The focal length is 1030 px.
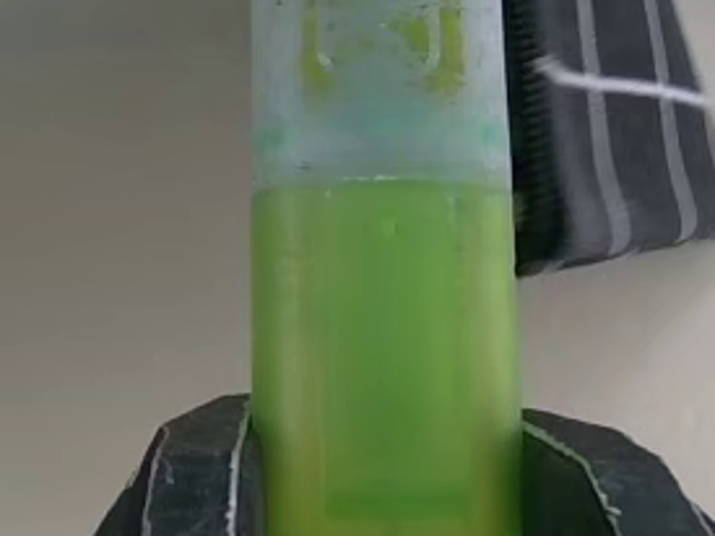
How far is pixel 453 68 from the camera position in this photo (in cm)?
9.5

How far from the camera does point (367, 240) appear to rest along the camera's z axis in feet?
0.299

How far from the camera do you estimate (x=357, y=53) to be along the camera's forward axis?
94 millimetres

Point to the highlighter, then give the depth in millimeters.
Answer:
(380, 141), 93 millimeters

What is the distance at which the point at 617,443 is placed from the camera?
0.280 feet

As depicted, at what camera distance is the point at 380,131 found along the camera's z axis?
93mm

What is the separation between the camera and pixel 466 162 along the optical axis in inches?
3.66

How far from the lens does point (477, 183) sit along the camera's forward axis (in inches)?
3.66

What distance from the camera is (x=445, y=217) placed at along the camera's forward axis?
0.301 ft

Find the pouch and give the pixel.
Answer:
(607, 63)

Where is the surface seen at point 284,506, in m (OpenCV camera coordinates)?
(-0.006, 0.021, 0.089)
